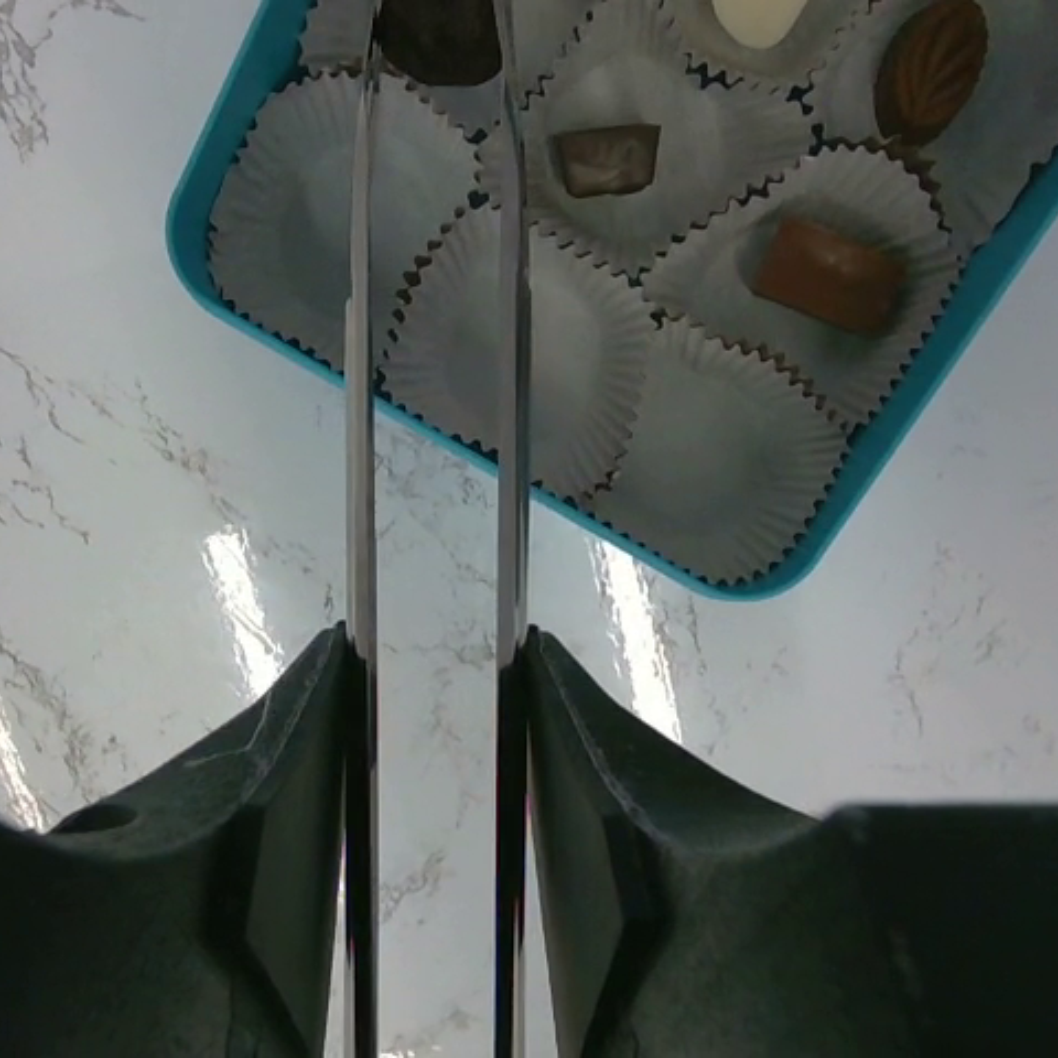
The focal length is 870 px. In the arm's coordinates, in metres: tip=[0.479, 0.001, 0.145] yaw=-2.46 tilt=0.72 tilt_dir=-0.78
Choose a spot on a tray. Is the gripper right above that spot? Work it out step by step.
Tray: at (267, 60)
Going straight down, the gripper lands at: (475, 536)
Offset right in the image ≈ -0.051 m
Offset up in the image ≈ 0.129 m
Image right, in the arm's axes = (cos(yaw), sin(yaw)) = (cos(-2.46), sin(-2.46)) = (-0.777, -0.630)
Image up, in the arm's axes = (-sin(yaw), cos(yaw)) = (0.630, -0.777)
Move = offset right * image right + offset up * image up = -0.051 * (-0.777, -0.630) + 0.129 * (0.630, -0.777) = (0.121, -0.068) m
Target = tip + move = (0.479, 0.001) + (0.121, -0.068) = (0.600, -0.067) m
Distance to move = sqrt(0.121^2 + (-0.068)^2) = 0.139 m
Lined up (within 0.02 m)? 0.139 >= 0.02, so no
